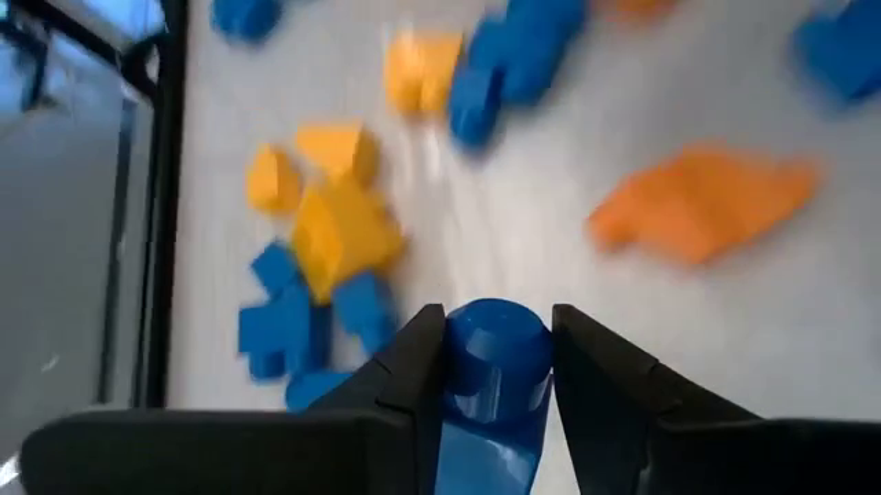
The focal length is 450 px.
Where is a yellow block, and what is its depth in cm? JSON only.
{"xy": [347, 239], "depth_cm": 30.3}
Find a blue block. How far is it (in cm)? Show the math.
Location: (362, 296)
Edge pixels: (342, 326), (391, 300)
Size in the image = √((391 − 342)² + (326 − 300)²) = 55 px
Real size ≈ 3.8 cm
Depth = focal length × real size ÷ size in the image = 450 × 3.8 ÷ 55 = 31.1 cm
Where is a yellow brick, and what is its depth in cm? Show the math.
Location: (337, 145)
Edge pixels: (302, 154), (377, 154)
Size in the image = 377 − 302 = 75 px
Real size ≈ 6.1 cm
Depth = focal length × real size ÷ size in the image = 450 × 6.1 ÷ 75 = 36.6 cm
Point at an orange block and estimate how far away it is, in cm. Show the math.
Location: (693, 206)
Edge pixels: (678, 155), (727, 249)
Size in the image = √((727 − 678)² + (249 − 155)²) = 106 px
Real size ≈ 6.2 cm
Depth = focal length × real size ÷ size in the image = 450 × 6.2 ÷ 106 = 26.3 cm
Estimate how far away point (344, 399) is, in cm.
6.2
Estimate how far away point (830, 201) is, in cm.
26.2
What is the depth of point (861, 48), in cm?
24.9
